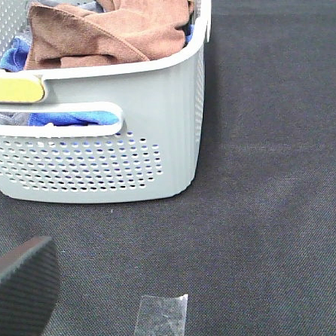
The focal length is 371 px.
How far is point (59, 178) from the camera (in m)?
0.38
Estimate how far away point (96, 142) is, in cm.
33.4
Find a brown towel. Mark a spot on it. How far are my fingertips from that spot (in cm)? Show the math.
Where the fingertips would meet: at (205, 262), depth ≈ 12.1 cm
Brown towel: at (105, 34), depth ≈ 43.0 cm
Ahead = object depth - fingertip depth = 43.0 - 12.1 = 30.9 cm
Right of the fingertips ≈ -11.5 cm
Down from the fingertips ≈ -18.1 cm
Straight-line distance = sqrt(ahead^2 + right^2 + down^2) = sqrt(30.9^2 + (-11.5)^2 + (-18.1)^2) = 37.6 cm
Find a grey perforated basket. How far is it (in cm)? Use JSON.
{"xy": [95, 161], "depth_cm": 35.6}
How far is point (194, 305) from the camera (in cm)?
35.0
